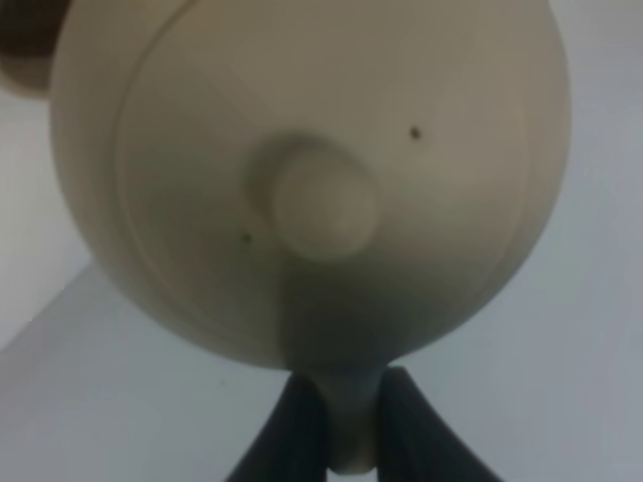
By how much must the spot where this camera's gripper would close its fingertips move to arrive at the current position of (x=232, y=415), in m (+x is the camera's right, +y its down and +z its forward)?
(-0.063, 0.085, 0.287)

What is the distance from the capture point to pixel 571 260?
0.41 meters

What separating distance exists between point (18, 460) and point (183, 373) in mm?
133

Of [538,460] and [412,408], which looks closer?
[412,408]

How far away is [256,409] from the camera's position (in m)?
0.41

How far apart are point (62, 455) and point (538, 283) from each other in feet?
1.11

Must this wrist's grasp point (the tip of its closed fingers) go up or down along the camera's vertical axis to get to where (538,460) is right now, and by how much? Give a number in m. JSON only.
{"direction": "down", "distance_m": 0.127}

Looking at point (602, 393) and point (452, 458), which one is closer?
point (452, 458)

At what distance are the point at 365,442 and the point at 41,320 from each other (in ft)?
1.17

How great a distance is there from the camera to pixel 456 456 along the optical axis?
8.4 centimetres

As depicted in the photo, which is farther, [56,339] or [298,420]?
[56,339]

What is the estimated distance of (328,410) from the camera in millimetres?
104

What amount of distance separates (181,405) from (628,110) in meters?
0.34

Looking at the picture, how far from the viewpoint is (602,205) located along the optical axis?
1.299ft

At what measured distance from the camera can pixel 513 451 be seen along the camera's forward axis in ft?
1.45

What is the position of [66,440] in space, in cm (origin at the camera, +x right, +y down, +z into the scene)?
(-17.3, 13.3, 41.5)

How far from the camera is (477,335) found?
427mm

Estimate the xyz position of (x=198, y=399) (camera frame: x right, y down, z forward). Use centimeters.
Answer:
(-8.2, 10.3, 40.4)

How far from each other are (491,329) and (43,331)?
30.3 centimetres

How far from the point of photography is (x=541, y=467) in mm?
444

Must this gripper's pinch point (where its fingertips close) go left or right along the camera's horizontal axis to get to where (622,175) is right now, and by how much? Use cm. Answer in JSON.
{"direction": "right", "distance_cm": 18.6}

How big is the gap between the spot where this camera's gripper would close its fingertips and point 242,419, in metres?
0.31

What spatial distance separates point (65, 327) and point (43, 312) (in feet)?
0.06

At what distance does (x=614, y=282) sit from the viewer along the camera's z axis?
0.41m

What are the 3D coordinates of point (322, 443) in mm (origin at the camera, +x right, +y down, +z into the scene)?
(0, 33, 100)
